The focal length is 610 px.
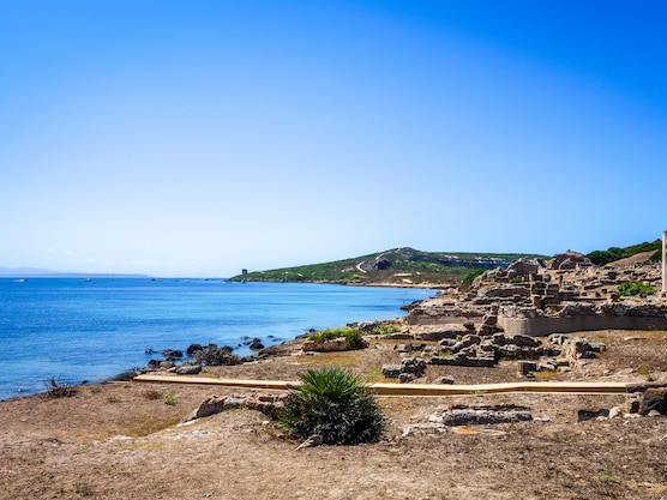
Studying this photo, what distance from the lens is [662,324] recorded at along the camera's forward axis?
84.5 ft

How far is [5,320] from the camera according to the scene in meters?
61.7

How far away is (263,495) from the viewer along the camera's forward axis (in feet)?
24.3

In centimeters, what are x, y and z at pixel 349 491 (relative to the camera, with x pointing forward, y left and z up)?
(734, -20, -291)

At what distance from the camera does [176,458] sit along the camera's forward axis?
9.41 metres

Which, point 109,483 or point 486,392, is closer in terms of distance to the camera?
point 109,483

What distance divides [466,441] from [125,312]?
7362cm

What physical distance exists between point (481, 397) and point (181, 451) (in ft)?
23.0

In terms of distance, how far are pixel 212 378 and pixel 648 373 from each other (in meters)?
12.8

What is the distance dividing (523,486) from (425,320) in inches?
1132

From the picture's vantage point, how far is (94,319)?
63.8 m

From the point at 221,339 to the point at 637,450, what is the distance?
3995 cm

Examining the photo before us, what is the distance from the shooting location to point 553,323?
26.8 m

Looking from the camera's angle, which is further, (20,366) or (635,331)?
(20,366)

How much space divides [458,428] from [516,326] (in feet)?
56.8

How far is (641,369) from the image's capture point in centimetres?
1668

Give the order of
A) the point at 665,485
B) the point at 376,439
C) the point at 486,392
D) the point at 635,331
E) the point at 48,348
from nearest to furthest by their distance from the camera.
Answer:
the point at 665,485
the point at 376,439
the point at 486,392
the point at 635,331
the point at 48,348

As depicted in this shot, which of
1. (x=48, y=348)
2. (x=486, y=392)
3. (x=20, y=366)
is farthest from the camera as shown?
(x=48, y=348)

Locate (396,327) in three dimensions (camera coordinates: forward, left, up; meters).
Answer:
(34.96, -3.64, -4.50)

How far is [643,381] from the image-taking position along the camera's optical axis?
14125 mm

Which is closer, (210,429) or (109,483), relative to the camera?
(109,483)

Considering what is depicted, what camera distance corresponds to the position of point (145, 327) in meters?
55.4

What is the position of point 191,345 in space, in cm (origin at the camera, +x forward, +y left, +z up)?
(3886, 903, -611)
